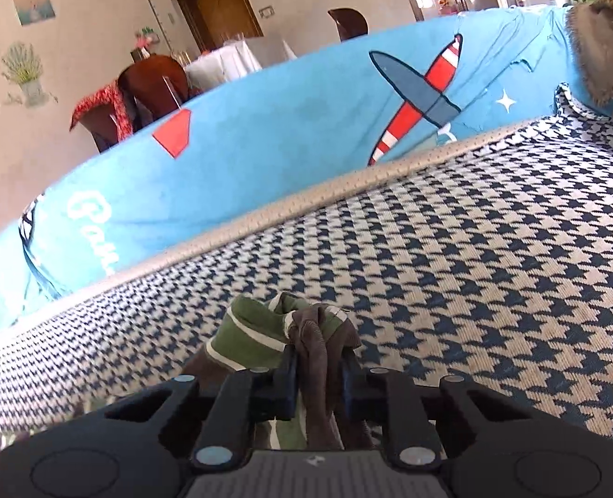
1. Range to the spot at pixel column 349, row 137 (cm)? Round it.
40 centimeters.
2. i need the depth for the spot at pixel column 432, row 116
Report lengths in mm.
379 millimeters.
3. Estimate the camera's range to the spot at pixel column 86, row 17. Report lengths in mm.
1665 millimeters.
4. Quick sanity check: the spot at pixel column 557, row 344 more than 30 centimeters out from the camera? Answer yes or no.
No.
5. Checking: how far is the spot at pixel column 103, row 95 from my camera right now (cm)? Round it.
132 centimeters.
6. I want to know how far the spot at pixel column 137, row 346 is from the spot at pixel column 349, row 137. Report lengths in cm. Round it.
33 centimeters.
